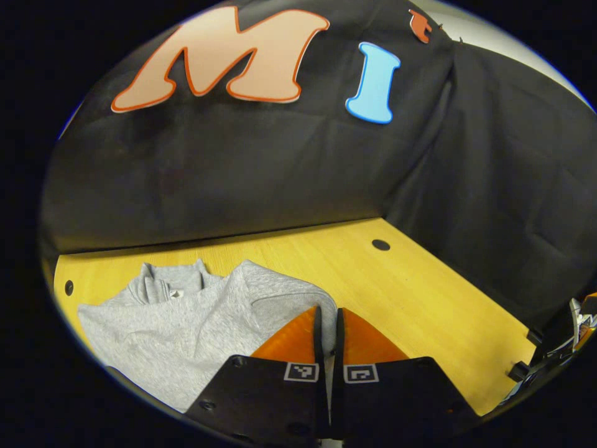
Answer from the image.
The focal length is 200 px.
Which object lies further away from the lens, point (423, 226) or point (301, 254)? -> Point (423, 226).
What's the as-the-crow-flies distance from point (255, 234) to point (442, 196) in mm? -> About 596 millimetres.
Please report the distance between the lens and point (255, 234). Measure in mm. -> About 444 millimetres.
